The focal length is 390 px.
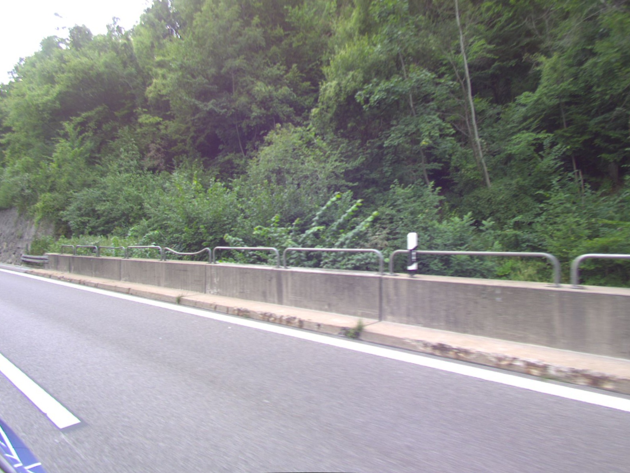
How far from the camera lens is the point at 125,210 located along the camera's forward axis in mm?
20762

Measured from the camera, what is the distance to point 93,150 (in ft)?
89.5

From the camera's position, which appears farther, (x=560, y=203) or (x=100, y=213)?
(x=100, y=213)

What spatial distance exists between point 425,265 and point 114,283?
11.3m

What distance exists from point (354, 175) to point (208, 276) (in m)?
13.1

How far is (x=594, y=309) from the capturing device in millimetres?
4419

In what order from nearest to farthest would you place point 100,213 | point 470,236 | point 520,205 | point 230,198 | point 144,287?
point 144,287, point 470,236, point 230,198, point 520,205, point 100,213

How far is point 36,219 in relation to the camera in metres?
23.3

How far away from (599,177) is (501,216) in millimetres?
7901

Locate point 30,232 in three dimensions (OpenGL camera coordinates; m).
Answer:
(-17.35, 0.23, -23.89)

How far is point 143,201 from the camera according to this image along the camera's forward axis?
69.6ft

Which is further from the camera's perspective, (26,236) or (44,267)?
(26,236)

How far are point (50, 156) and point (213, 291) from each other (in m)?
25.8

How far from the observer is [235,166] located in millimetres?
23076

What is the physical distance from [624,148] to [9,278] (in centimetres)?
2763

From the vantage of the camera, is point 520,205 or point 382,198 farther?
point 520,205

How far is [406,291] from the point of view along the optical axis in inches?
234

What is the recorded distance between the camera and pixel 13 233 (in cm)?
2694

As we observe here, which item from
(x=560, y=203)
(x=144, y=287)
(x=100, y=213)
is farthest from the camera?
(x=100, y=213)

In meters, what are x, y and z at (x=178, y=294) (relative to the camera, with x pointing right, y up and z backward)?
(-3.31, -1.35, -9.49)

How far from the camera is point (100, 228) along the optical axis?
2211 centimetres

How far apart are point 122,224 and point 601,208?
22.6 m

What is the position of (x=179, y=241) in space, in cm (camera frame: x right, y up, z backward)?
(-613, -22, -1771)
